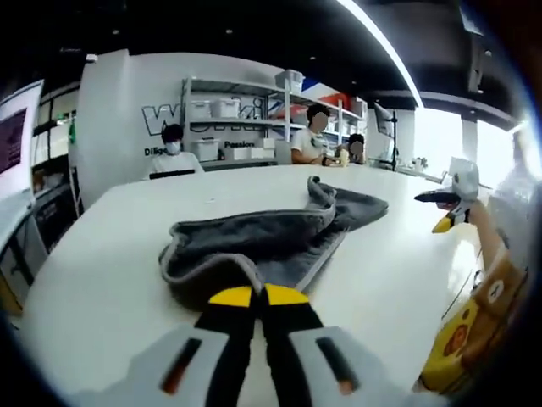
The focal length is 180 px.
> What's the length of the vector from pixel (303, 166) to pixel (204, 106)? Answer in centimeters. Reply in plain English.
Straight-line distance, pixel (303, 166) to pixel (204, 106): 170.8 cm.
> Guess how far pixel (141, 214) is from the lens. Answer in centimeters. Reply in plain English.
The distance between the lens and pixel (141, 214) is 42.2 cm.
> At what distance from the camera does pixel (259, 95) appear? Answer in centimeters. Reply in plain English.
Pixel (259, 95) has a depth from the camera of 264.2 cm.
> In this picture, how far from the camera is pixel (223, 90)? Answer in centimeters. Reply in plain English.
Pixel (223, 90) lies at roughly 220.0 cm from the camera.
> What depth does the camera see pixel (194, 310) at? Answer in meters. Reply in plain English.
The distance from the camera to pixel (194, 310) is 0.167 m.
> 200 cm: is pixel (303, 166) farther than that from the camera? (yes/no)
No.
